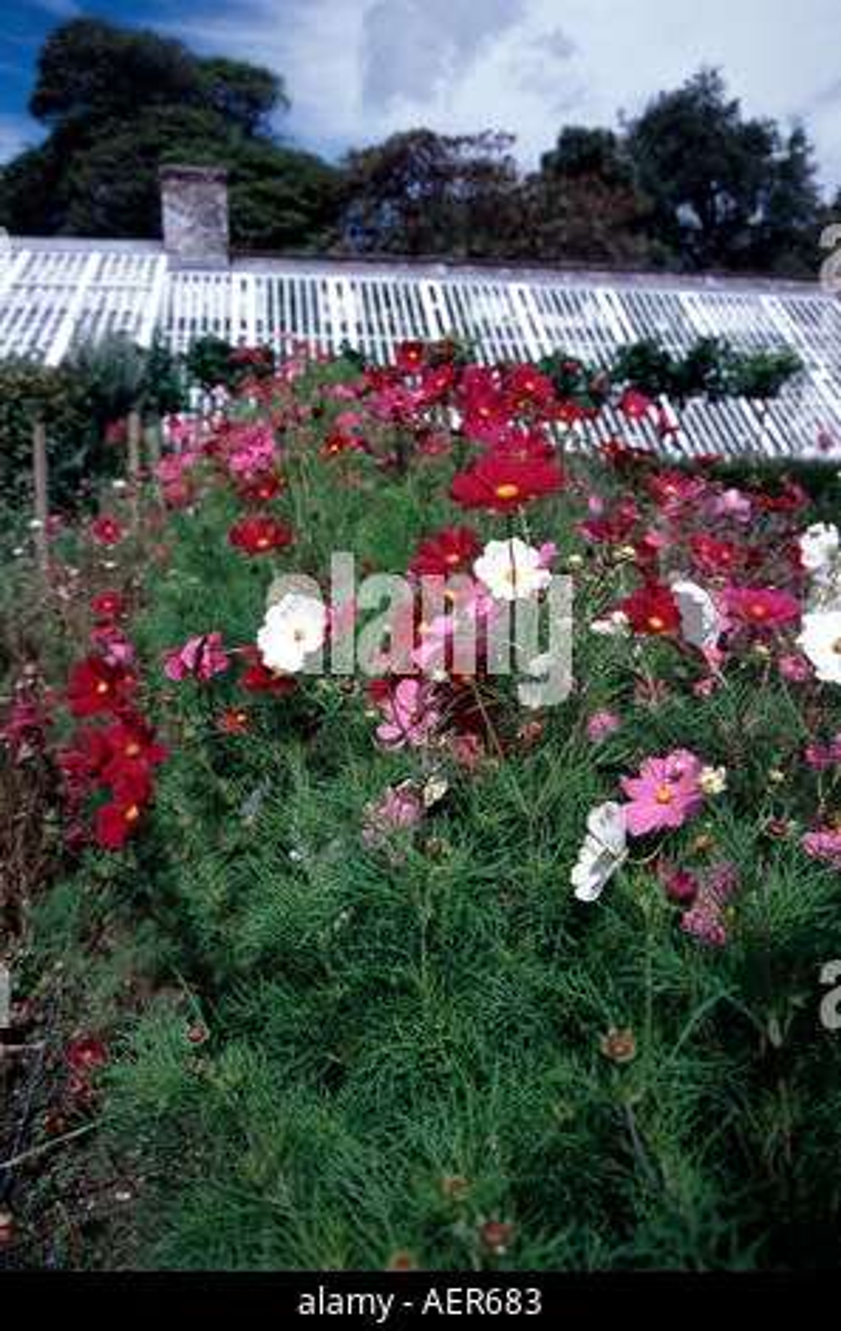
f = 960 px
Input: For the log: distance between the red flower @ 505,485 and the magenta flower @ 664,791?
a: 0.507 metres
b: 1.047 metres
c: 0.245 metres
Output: c
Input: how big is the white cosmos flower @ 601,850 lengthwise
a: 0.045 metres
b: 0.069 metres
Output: b
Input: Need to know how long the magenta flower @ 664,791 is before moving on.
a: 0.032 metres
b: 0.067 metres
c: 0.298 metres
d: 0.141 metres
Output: b
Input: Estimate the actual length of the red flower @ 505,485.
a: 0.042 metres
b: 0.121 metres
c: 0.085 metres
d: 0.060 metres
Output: c
